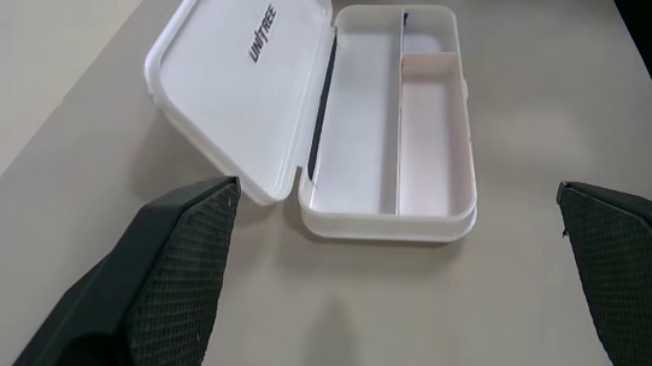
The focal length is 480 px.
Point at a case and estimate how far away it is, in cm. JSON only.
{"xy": [276, 90], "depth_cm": 25.4}
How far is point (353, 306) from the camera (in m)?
0.21
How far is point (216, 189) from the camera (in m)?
0.10
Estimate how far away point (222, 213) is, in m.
0.10
